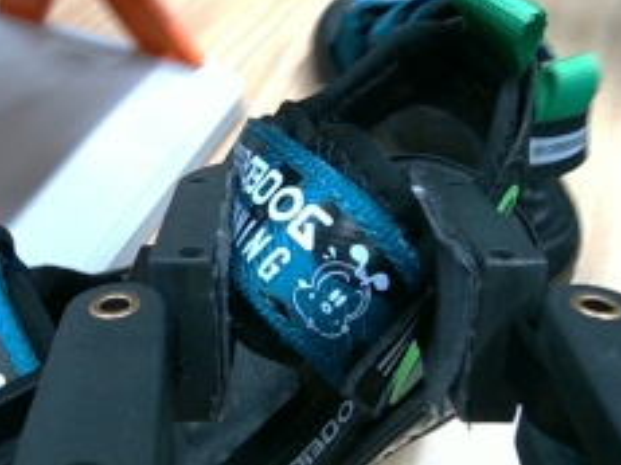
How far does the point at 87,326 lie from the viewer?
0.070m

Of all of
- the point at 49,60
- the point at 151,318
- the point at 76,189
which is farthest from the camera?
the point at 49,60

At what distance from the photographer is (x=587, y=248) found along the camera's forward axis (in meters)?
0.265

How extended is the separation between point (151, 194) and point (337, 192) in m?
0.179

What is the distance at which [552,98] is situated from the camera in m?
0.184

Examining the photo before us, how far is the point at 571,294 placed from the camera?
78 millimetres

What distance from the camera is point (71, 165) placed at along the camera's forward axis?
269mm

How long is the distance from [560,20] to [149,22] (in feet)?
0.858

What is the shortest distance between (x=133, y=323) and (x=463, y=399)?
49 millimetres

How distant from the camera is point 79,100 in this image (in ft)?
0.972

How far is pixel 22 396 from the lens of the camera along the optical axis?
0.070 m

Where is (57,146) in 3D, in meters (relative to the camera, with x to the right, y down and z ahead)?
(-0.123, -0.042, 0.276)

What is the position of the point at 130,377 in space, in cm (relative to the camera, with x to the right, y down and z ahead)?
(-1.9, 1.6, 6.2)

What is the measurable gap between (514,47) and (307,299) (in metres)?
0.060

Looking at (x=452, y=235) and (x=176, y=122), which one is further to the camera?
(x=176, y=122)

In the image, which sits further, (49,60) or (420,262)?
(49,60)

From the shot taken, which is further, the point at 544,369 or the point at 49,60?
the point at 49,60

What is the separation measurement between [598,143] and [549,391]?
27.3 cm

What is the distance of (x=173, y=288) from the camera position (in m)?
0.079

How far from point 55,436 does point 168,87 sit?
0.903 feet

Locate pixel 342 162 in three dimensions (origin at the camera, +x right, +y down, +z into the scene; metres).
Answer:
(0.006, -0.013, 0.108)

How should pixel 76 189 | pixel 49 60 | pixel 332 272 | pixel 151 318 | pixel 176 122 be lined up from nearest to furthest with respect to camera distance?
pixel 151 318 < pixel 332 272 < pixel 76 189 < pixel 176 122 < pixel 49 60

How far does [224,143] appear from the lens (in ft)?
0.974
